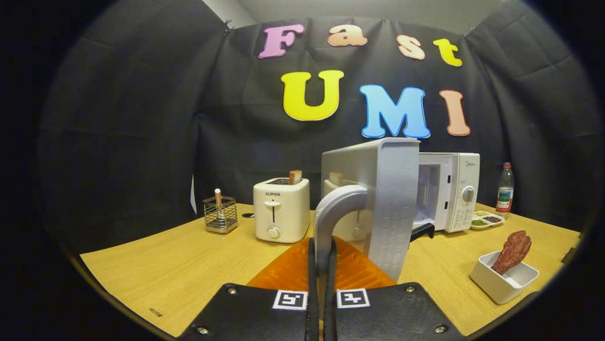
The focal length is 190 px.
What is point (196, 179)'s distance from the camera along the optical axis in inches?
37.32

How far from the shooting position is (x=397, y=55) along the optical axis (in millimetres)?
797

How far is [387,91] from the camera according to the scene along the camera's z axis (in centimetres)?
80.3

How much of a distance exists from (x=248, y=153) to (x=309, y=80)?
0.513 meters

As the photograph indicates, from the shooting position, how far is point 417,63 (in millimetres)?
778

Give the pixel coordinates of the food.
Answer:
(514, 251)

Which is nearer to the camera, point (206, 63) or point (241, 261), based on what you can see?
point (241, 261)

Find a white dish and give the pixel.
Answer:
(502,285)

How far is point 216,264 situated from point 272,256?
0.398ft

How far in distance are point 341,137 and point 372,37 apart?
0.756 metres

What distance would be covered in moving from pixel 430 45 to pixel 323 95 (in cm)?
85.2

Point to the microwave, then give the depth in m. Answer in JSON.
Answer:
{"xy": [452, 190], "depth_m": 0.367}

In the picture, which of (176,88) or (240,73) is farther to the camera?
(240,73)

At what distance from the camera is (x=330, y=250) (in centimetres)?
11.4

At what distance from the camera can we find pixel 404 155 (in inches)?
4.01

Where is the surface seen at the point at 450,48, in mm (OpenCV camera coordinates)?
(955, -927, 735)

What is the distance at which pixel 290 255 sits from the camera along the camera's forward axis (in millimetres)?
112

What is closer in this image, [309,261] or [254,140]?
[309,261]

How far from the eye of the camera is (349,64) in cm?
84.1

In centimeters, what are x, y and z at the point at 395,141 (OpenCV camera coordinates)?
(5.4, -1.9, 10.2)
